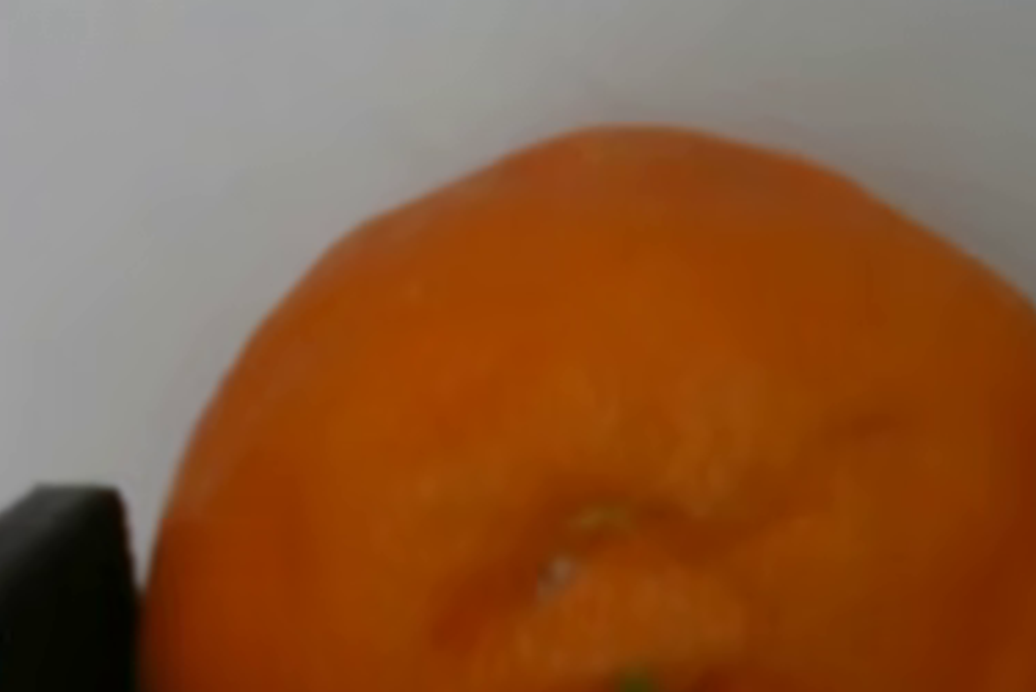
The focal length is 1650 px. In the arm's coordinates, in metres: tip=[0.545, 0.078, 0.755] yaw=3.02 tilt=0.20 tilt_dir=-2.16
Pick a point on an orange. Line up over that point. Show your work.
Orange: pixel (662, 456)
Where the gripper would land: (775, 559)
Gap right in the picture ≈ -0.009 m
Gap up in the picture ≈ 0.017 m
Picture right, in the arm's axes = (cos(yaw), sin(yaw)) = (cos(3.02), sin(3.02)) = (-0.993, 0.121)
Picture up, in the arm's axes = (-sin(yaw), cos(yaw)) = (-0.121, -0.993)
Move = gap right · picture right + gap up · picture up = -0.009 · (-0.993, 0.121) + 0.017 · (-0.121, -0.993) = (0.007, -0.018) m
Goal = tip + move = (0.545, 0.078) + (0.007, -0.018) = (0.552, 0.060) m
Distance to move = √(0.007² + (-0.018)²) = 0.019 m
Lined up to begin with (within 0.02 m)? 0.019 < 0.02, so yes
